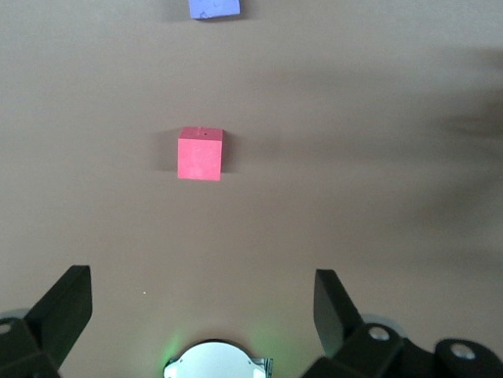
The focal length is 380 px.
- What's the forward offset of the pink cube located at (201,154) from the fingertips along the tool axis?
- 36.1 cm
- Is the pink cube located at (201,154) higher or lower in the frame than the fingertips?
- higher
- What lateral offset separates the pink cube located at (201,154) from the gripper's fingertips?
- left: 2.6 cm
